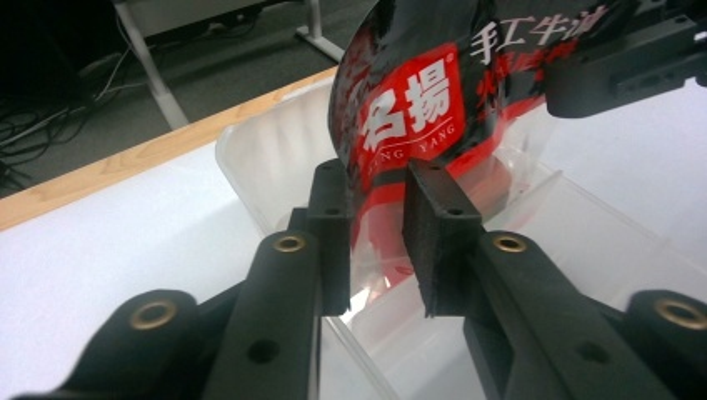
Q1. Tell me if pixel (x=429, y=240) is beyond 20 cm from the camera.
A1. nope

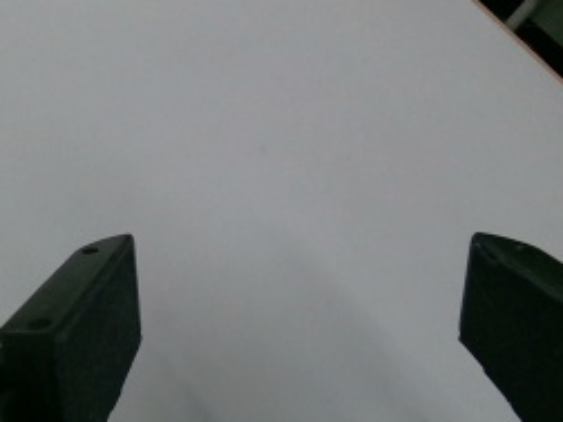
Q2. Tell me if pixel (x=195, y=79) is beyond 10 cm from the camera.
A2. yep

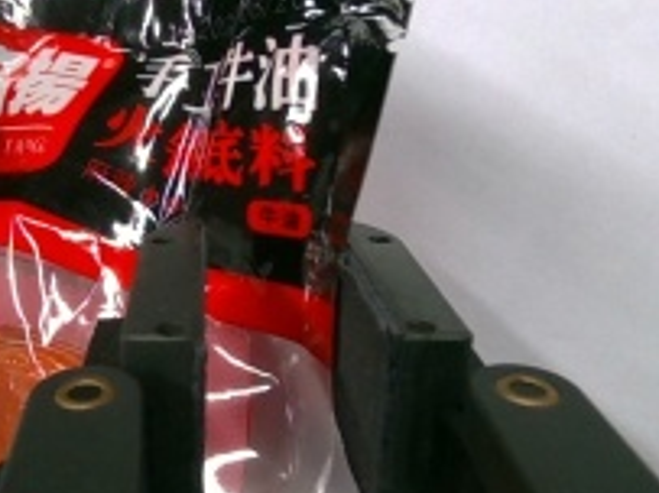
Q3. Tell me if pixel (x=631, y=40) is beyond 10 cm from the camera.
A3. yep

